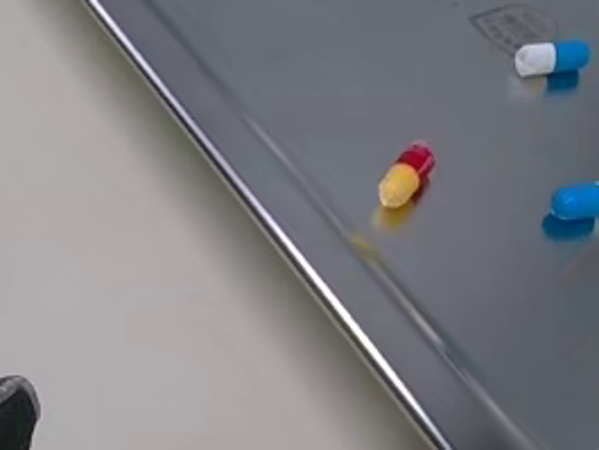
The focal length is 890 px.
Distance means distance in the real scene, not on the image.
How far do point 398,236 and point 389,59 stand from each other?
0.208 feet

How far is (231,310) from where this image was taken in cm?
17.6

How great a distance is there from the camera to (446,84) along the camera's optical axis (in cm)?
23.5

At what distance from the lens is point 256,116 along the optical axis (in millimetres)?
219

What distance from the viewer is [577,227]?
0.204 meters

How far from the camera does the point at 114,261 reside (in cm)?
18.2

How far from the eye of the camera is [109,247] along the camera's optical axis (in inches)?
7.27

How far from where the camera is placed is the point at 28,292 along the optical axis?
175mm

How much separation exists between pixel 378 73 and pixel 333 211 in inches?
2.09

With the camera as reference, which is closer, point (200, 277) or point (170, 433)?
point (170, 433)

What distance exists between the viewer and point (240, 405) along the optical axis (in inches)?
6.33

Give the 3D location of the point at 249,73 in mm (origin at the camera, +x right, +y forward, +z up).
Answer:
(-13, 231, 37)

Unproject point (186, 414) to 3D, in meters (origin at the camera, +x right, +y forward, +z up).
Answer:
(-0.021, 0.158, -0.035)

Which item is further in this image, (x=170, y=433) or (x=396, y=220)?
(x=396, y=220)

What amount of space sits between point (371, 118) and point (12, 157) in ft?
0.283

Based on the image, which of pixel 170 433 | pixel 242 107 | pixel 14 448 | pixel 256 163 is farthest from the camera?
pixel 242 107

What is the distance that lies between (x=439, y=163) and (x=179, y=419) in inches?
3.66

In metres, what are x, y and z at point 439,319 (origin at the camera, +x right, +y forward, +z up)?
(0.028, 0.181, -0.020)

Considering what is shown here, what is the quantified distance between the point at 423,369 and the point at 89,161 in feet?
0.313

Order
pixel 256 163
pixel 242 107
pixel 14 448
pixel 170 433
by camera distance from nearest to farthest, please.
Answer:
pixel 14 448, pixel 170 433, pixel 256 163, pixel 242 107

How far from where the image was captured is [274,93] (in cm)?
22.6

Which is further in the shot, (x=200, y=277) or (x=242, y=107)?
(x=242, y=107)

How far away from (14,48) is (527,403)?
15.1 cm
